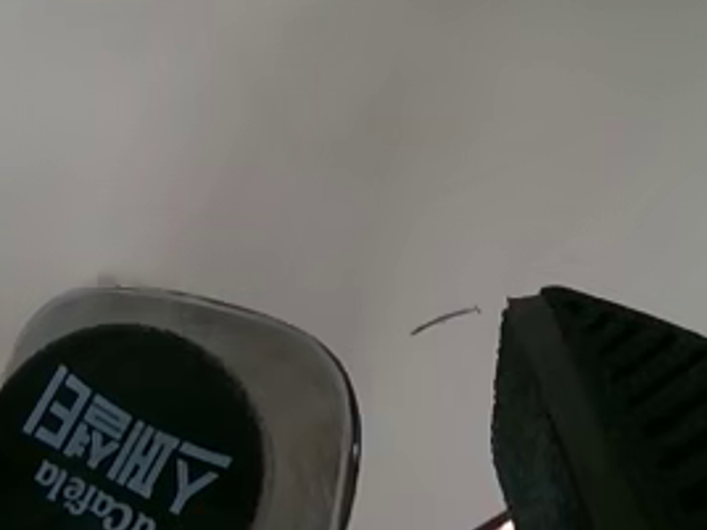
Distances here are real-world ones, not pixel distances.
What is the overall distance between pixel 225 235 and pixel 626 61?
0.450 ft

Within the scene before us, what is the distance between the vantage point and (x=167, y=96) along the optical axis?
317 mm

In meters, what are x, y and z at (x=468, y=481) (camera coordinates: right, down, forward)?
(0.032, 0.061, 0.299)

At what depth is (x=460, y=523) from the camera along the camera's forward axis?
29.7 centimetres

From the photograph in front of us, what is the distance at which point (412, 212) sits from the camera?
1.031ft

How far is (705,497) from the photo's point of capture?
90 mm

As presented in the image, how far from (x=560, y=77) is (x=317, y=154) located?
0.263ft

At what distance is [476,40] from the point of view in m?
0.33

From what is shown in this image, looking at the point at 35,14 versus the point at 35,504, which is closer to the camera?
the point at 35,504

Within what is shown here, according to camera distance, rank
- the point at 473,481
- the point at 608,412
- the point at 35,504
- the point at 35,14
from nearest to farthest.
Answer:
the point at 608,412
the point at 35,504
the point at 473,481
the point at 35,14

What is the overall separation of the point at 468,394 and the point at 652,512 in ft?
0.71

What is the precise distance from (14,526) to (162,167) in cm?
19.3

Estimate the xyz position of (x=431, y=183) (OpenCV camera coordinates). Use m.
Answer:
(0.023, -0.025, 0.316)

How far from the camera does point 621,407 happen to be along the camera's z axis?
0.333 ft

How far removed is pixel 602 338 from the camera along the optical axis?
0.368 ft

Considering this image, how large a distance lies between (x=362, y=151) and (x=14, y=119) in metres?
0.11

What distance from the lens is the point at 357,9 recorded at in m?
0.33

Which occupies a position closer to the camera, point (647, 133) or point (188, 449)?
point (188, 449)

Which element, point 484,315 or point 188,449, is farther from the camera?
point 484,315

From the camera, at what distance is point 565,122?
32.3 centimetres

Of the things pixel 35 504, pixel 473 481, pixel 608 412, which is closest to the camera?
pixel 608 412

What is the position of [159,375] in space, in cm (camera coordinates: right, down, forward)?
(-2.6, 1.5, 13.7)

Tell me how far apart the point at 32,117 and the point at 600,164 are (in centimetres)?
17.6
